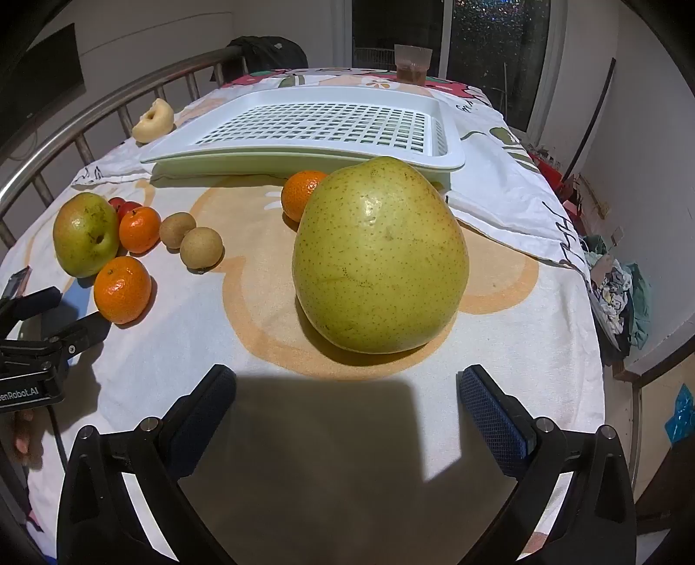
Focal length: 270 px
I want the depth gap: how far behind pixel 267,150 is pixel 515,182?
=> 1.3 inches
What's the depth of pixel 231,444 in this frame?
=> 3.6 inches
Given pixel 478,403 and pixel 171,168, return the one farther from the camera.
=> Pixel 171,168
So how far away from us is pixel 208,253 in this picture?
=> 5.5 inches
I'd like the distance from the camera to pixel 458,202.
=> 6.8 inches
